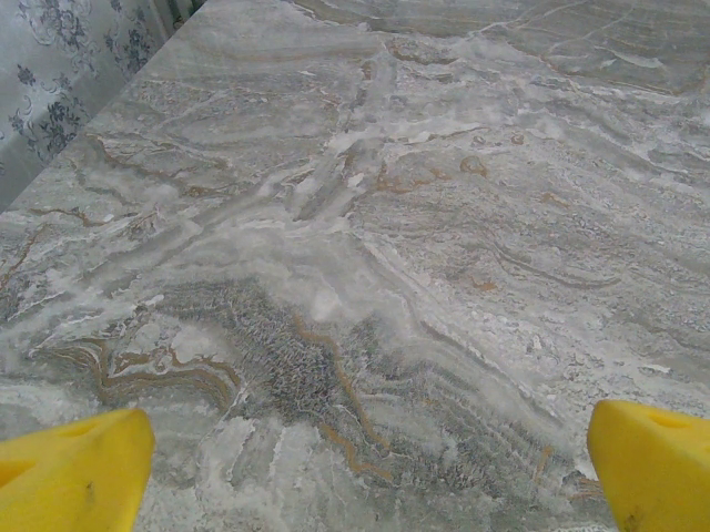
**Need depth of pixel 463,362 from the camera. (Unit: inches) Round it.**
around 6 in

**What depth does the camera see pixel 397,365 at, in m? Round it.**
around 0.16 m

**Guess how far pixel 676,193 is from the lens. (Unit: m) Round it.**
around 0.21 m

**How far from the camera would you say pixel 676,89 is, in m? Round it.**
around 0.26 m

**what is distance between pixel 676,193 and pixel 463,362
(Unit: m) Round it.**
around 0.14 m

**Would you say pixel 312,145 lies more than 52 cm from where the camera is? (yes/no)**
no

